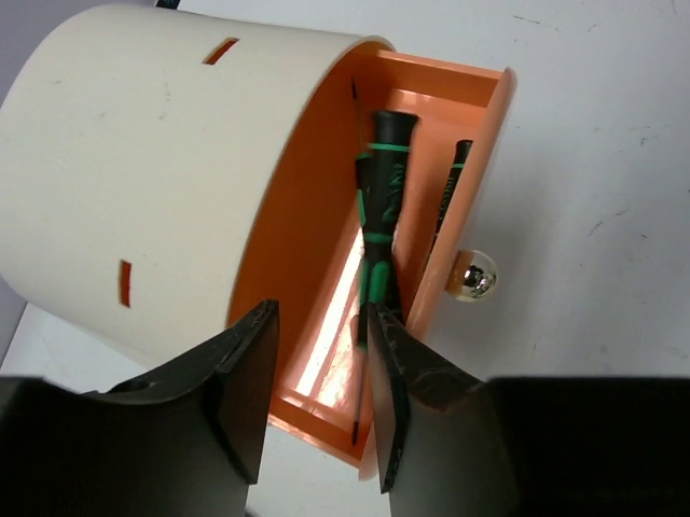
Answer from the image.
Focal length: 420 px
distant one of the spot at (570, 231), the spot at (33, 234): spot at (570, 231)
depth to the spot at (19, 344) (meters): 0.50
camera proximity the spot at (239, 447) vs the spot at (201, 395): spot at (201, 395)
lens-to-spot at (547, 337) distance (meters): 0.36
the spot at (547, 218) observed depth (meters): 0.37
